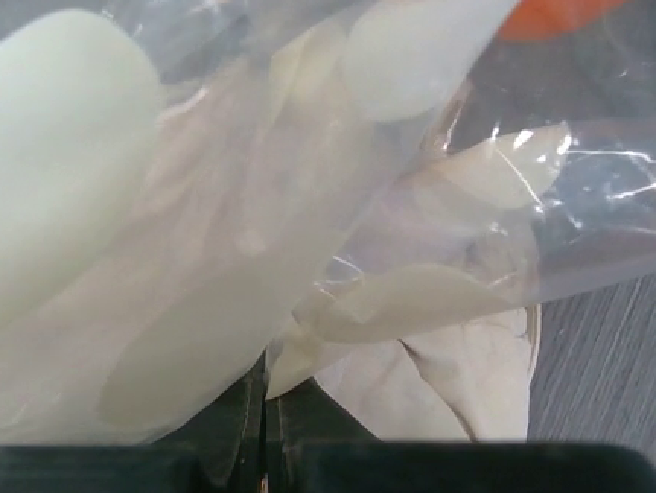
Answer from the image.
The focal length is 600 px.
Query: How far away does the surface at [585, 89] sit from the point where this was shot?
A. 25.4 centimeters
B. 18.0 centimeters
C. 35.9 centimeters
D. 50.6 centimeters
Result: A
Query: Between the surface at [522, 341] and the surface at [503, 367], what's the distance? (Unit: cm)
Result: 1.3 centimeters
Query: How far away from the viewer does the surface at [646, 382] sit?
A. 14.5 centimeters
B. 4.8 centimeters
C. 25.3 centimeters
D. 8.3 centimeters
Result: C
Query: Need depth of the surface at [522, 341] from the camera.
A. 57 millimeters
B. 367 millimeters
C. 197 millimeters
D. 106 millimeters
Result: C
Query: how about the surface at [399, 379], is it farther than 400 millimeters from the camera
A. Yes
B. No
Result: B
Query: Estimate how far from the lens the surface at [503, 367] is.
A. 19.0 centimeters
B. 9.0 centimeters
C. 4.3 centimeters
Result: A
